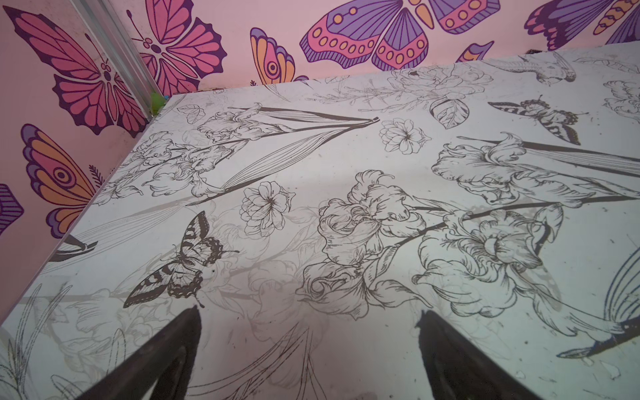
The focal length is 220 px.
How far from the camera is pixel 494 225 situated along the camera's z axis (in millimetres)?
183

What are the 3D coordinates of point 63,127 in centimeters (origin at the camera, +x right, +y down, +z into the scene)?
(-31.8, -8.3, 29.3)

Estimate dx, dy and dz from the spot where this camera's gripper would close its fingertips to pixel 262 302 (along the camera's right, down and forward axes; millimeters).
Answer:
(-32, 23, 72)

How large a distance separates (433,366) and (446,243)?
0.115 m

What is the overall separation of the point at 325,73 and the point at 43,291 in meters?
0.445

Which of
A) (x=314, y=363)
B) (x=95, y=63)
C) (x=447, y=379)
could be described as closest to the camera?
(x=447, y=379)

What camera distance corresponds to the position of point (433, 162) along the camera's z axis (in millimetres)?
233

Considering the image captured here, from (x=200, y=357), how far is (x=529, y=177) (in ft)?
1.005

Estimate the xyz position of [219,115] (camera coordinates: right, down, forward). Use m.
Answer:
(-0.133, -0.114, 0.343)

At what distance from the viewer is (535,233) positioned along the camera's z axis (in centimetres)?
17.6

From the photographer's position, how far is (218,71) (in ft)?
1.351

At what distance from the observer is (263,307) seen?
164mm

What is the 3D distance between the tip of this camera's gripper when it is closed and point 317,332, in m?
0.066

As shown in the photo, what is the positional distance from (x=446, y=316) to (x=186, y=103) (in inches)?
17.03

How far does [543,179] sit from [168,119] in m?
0.464

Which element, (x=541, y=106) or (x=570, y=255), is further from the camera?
(x=541, y=106)

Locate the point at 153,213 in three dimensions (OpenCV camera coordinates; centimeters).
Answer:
(-15.9, 1.7, 23.3)

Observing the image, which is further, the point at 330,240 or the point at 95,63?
the point at 95,63

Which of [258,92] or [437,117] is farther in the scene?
[258,92]

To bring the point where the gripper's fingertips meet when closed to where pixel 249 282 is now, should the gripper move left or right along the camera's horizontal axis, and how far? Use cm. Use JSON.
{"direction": "left", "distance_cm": 4.5}

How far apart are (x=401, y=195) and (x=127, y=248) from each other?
259 millimetres

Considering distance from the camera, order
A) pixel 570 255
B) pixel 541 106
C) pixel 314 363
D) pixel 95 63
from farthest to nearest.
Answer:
pixel 95 63, pixel 541 106, pixel 570 255, pixel 314 363

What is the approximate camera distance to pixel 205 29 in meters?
0.367

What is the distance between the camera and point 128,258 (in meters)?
0.202

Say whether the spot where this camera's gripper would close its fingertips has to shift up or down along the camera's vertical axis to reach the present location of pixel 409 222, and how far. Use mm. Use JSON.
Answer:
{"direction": "up", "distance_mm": 29}

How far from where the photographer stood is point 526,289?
0.153 m

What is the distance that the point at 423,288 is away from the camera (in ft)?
0.524
